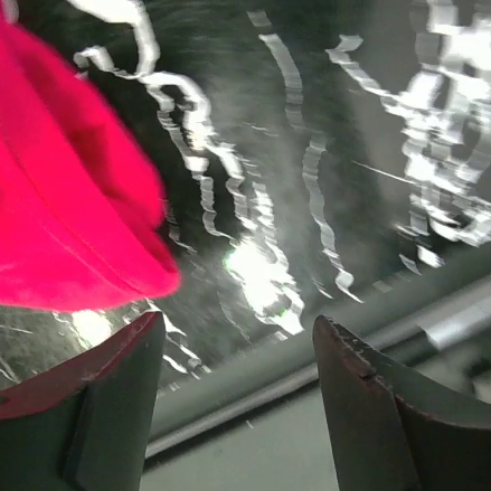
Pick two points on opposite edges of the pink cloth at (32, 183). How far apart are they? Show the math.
Actual size ≈ 10.3 cm
Opposite edges: (32, 37), (32, 307)
Size in the image = 307 − 37 = 270 px
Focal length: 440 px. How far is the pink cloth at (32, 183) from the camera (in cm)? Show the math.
Depth = focal length × actual size ÷ size in the image = 440 × 10.3 ÷ 270 = 16.8 cm
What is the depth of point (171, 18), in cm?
17.8
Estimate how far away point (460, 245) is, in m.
0.24
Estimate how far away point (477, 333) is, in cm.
25.8
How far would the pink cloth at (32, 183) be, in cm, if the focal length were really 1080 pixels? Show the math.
Depth = focal length × actual size ÷ size in the image = 1080 × 10.3 ÷ 270 = 41.2 cm
